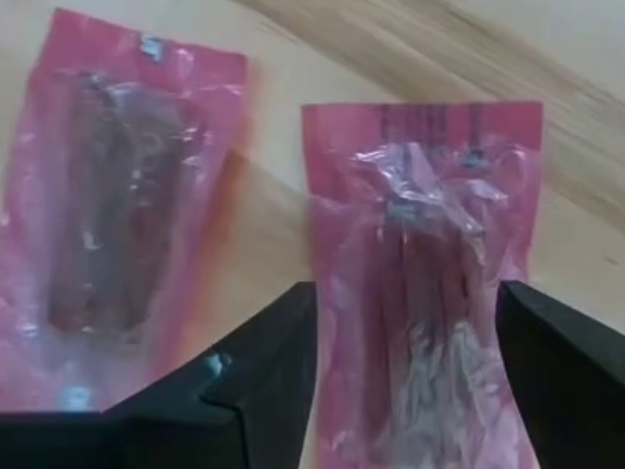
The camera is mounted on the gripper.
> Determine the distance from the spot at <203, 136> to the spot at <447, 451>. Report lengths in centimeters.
9.9
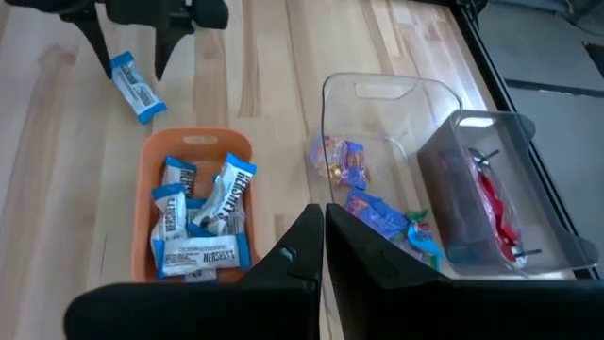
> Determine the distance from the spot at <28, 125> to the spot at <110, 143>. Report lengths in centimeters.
8.1
